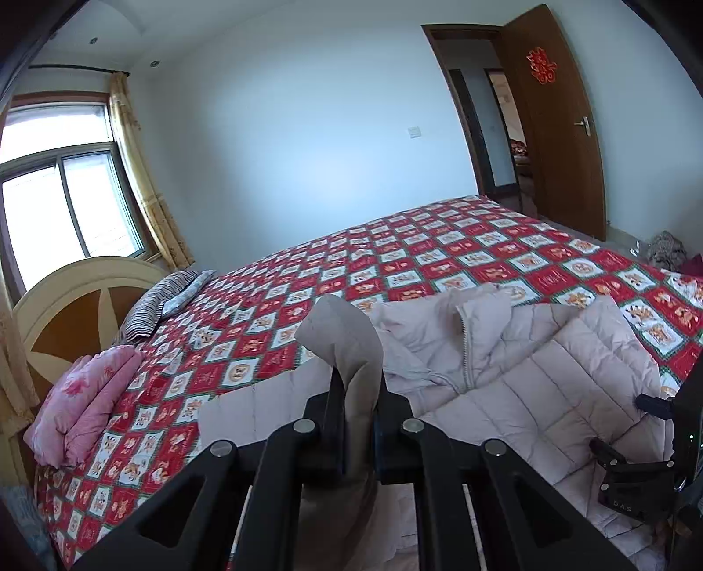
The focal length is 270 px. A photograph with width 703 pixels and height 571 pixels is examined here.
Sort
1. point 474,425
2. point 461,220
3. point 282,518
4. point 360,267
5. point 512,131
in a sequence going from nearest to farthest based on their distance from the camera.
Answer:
point 282,518 → point 474,425 → point 360,267 → point 461,220 → point 512,131

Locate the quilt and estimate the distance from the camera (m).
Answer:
[440,246], 0.751 m

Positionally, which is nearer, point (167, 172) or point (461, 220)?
point (461, 220)

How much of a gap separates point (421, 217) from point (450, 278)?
2.067 feet

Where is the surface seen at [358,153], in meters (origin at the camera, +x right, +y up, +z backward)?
(0.033, 1.188, -1.915)

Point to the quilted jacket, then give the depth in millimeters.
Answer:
(527, 387), 244 millimeters

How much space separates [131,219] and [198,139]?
0.934 m

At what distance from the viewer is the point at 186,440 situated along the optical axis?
368 millimetres

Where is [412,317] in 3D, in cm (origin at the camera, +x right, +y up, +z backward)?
(8.8, -2.3, -40.3)

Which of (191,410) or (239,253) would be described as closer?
(191,410)

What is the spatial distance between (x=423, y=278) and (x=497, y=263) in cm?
18.2

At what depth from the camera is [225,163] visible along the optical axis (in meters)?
1.877

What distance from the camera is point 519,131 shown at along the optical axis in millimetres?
2949

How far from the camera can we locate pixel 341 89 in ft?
5.431

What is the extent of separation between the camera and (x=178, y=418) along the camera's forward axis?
0.428 meters

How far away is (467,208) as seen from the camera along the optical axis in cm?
100.0

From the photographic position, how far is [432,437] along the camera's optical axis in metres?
0.068

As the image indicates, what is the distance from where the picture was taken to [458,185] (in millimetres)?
2033

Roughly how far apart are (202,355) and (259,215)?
177.5cm
